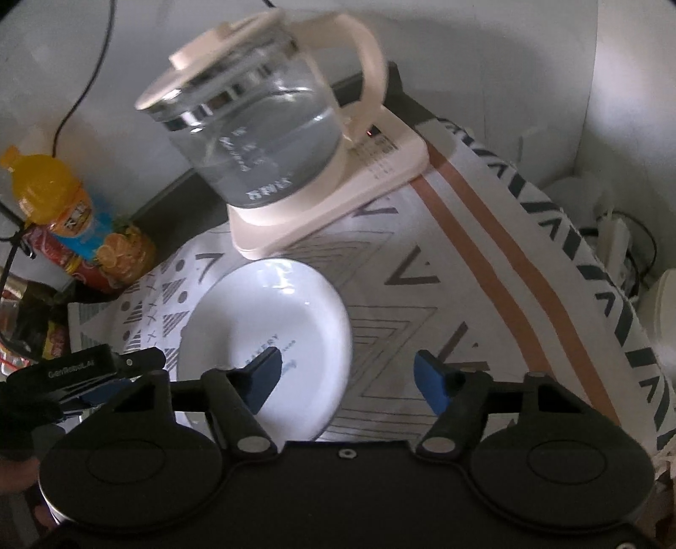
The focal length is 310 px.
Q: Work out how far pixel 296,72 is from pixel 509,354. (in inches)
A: 10.6 inches
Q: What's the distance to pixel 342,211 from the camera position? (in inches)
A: 11.6 inches
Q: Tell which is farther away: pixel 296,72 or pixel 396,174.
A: pixel 396,174
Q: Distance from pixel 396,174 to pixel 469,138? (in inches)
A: 4.3 inches
